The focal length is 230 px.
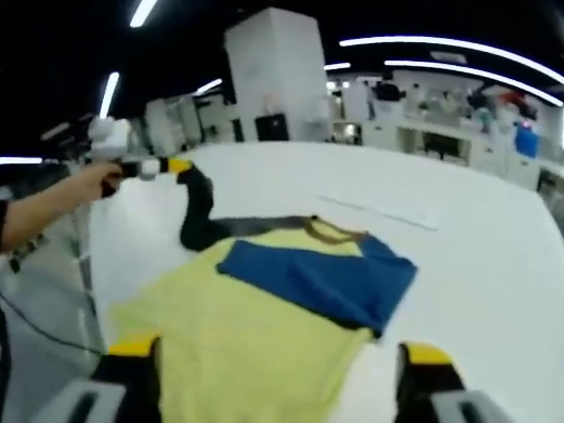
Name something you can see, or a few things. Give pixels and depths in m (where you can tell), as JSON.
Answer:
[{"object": "black sleeve", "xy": [199, 214], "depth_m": 0.440}, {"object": "blue sleeve", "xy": [322, 277], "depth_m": 0.325}, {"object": "white table", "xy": [482, 281]}, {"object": "garment", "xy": [244, 330], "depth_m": 0.260}]

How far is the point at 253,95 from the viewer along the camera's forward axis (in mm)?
2807

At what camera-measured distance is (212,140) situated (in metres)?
5.765

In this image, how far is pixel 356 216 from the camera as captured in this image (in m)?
0.482

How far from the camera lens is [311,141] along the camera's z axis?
2.990 meters

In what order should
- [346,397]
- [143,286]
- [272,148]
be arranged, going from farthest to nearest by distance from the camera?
[272,148], [143,286], [346,397]

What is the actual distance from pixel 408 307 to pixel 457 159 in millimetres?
3138

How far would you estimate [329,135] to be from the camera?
3.027 meters

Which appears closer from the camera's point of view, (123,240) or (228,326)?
(228,326)

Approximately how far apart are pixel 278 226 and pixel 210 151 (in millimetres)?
1331

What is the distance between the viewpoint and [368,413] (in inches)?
5.59

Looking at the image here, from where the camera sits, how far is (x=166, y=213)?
2.170 ft

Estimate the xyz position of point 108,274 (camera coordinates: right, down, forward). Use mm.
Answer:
(-405, 135, 403)

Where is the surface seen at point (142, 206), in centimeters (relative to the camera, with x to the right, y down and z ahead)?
(-55.1, -3.5, 78.2)

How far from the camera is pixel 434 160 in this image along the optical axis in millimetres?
819

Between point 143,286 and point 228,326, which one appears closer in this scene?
point 228,326

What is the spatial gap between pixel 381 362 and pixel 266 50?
3.125 metres

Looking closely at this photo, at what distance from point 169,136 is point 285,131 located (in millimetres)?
3860
